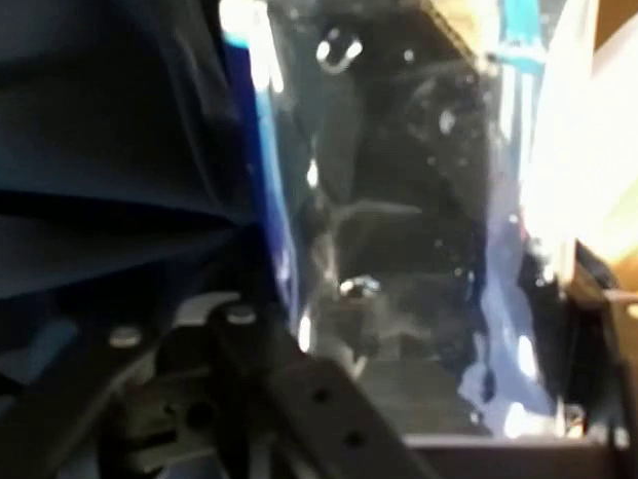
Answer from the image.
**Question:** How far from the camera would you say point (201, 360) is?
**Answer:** 12.2 centimetres.

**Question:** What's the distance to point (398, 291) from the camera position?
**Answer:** 14.5 centimetres.

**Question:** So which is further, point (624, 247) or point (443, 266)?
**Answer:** Point (624, 247).

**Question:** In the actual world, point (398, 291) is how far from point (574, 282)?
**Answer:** 3.3 centimetres.

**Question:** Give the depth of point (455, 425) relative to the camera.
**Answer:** 14.7 centimetres.

